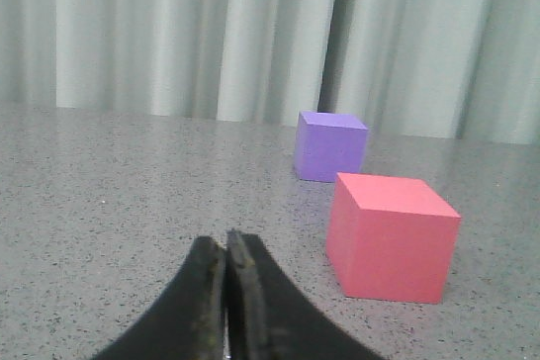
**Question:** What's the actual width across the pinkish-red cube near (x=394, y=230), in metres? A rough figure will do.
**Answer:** 0.08

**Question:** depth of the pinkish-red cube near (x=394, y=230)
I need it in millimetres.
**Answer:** 288

